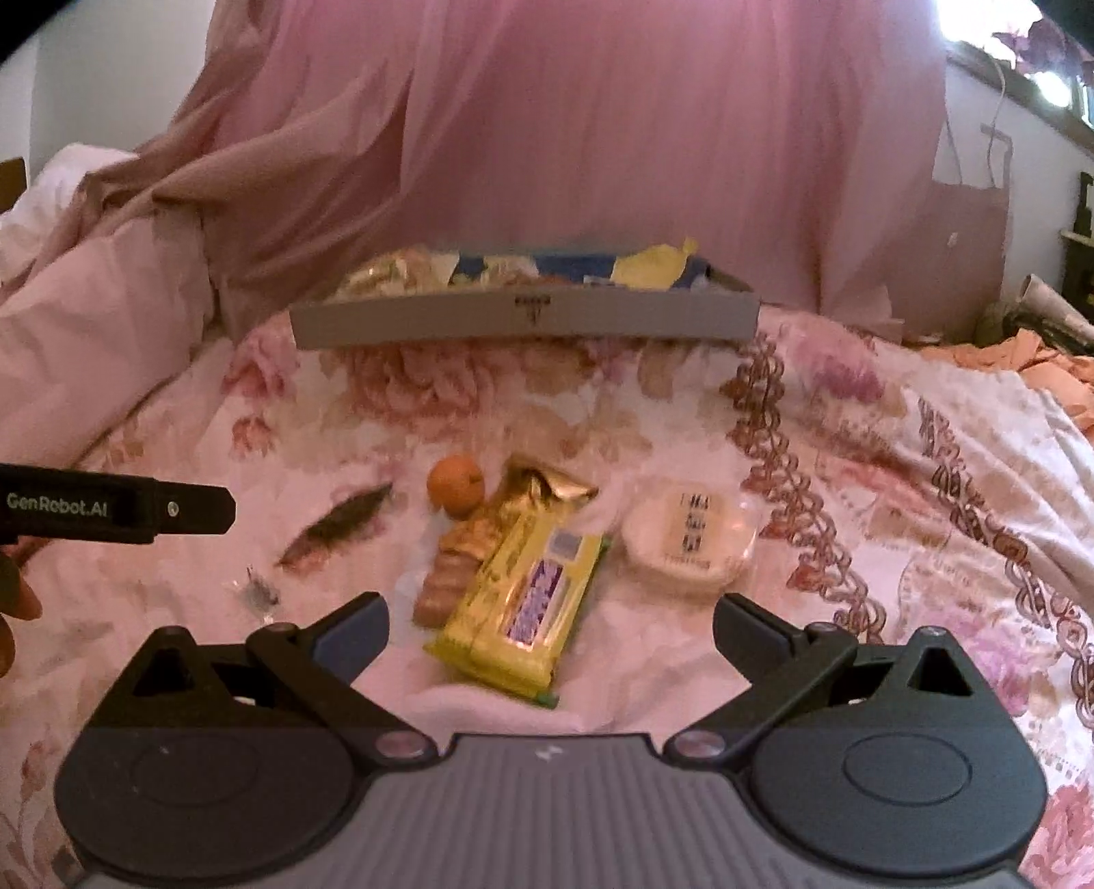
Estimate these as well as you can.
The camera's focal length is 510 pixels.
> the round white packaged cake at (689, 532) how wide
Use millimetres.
Approx. 71 millimetres
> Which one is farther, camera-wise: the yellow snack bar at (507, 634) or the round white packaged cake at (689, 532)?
The round white packaged cake
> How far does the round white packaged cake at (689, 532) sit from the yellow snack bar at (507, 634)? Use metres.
Approx. 0.110 metres
